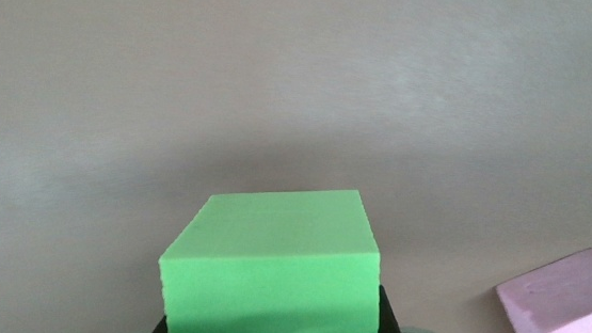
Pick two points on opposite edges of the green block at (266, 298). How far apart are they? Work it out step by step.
True size: about 6.0 cm
Endpoints: (164, 298), (378, 298)
Size in pixels = 378 - 164 = 214 px
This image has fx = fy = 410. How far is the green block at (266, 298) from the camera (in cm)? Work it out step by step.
Distance = focal length * true size / size in pixels = 410 * 6.0 / 214 = 11.5 cm
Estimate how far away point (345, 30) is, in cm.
24.4
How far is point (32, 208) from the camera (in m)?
0.263
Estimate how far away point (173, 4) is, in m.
0.249
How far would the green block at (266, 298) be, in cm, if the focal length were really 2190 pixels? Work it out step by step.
Distance = focal length * true size / size in pixels = 2190 * 6.0 / 214 = 61.4 cm
